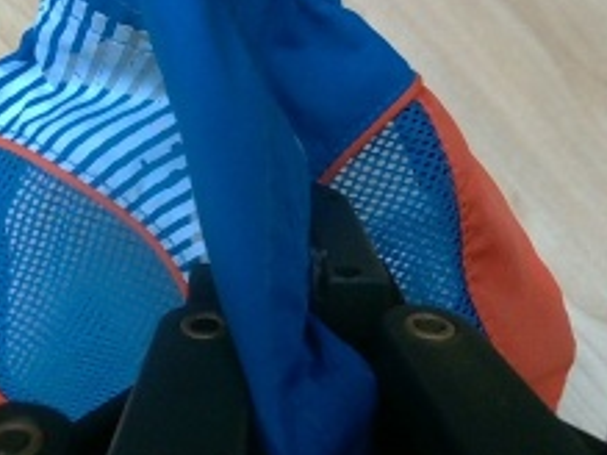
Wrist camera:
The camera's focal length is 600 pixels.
### What's the camera's distance to the spot at [461, 106]?
Options: 996 mm | 477 mm | 228 mm
228 mm

### What is the direct line distance between the spot at [422, 59] and the spot at [236, 287]?
Options: 270 mm | 177 mm
177 mm

### Distance between the spot at [552, 245] and the spot at [461, 106] please
Options: 34 mm | 59 mm
59 mm

